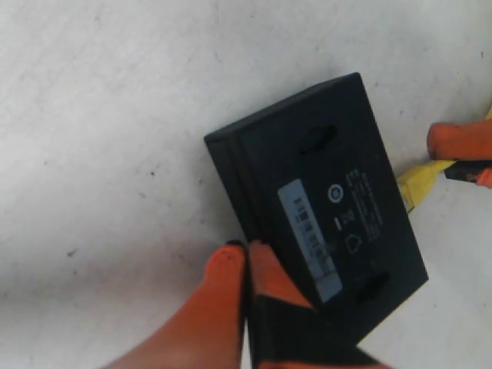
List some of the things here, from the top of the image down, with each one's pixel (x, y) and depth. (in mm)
1. black rectangular box: [308, 174], 121 mm
2. yellow plastic connector: [414, 184], 170 mm

